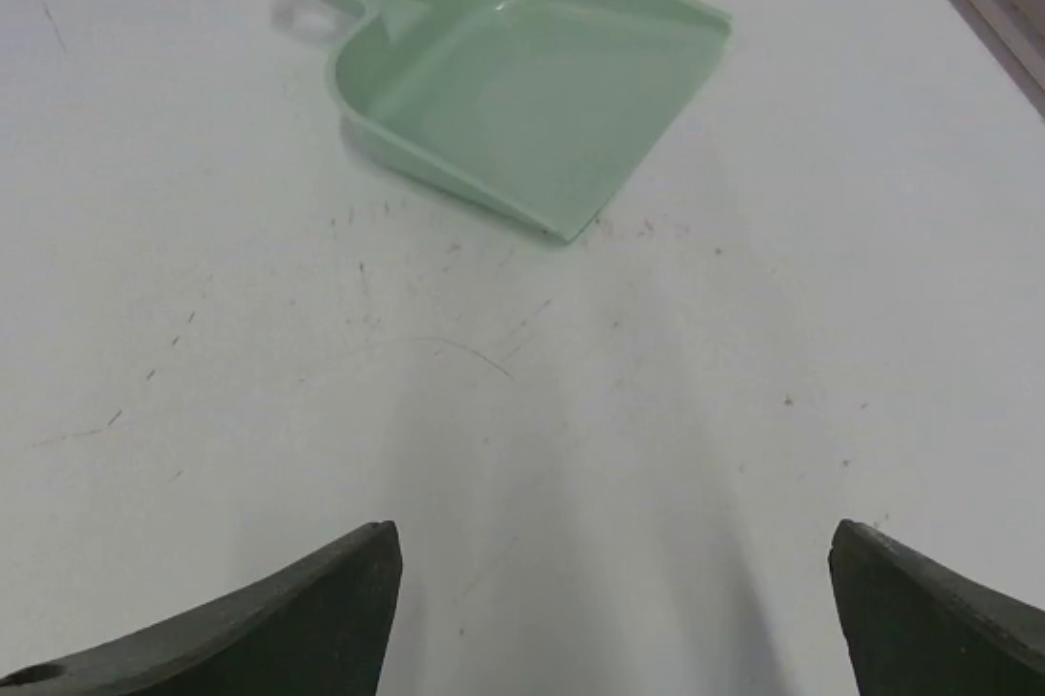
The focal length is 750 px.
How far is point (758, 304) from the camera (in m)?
0.260
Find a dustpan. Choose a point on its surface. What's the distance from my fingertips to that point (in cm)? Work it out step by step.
Where the fingertips would meet: pixel (602, 530), depth ≈ 14.9 cm
Dustpan: pixel (519, 103), depth ≈ 32.4 cm
Forward = object depth - fingertip depth = 32.4 - 14.9 = 17.5 cm
Right of the fingertips ≈ -3.7 cm
Down from the fingertips ≈ -16.5 cm
Distance = sqrt(forward^2 + right^2 + down^2) = sqrt(17.5^2 + (-3.7)^2 + (-16.5)^2) = 24.3 cm
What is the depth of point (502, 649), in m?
0.205
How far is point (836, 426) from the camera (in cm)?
23.4
